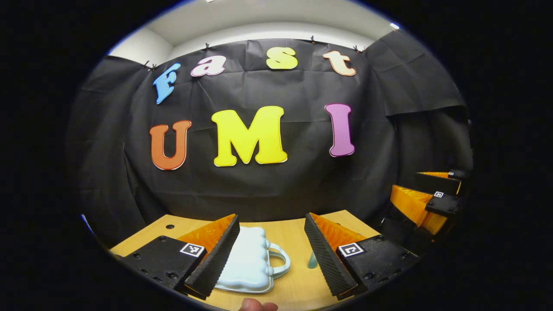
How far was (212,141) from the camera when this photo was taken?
56.8 cm

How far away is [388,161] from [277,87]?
767mm

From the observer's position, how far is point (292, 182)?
1.979 ft

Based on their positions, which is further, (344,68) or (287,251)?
(344,68)

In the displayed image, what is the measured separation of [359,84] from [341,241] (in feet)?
3.105

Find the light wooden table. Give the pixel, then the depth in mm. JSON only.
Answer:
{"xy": [293, 231], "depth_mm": 536}

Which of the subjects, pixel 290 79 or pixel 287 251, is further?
pixel 290 79

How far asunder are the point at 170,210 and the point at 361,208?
1104mm

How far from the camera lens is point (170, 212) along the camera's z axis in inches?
21.64

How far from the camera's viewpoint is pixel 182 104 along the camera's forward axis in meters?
0.549

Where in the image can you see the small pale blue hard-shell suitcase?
(250, 261)

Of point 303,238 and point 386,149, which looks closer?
point 303,238

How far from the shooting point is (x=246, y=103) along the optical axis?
0.573 meters

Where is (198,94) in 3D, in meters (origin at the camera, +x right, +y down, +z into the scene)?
(-0.393, -0.366, 0.556)

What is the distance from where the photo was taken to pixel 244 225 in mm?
585

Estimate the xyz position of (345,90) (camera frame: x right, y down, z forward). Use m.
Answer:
(0.393, -0.430, 0.623)

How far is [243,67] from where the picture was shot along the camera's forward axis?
1.861 ft

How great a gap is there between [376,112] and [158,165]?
1.298 meters

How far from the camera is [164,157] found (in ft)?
1.777
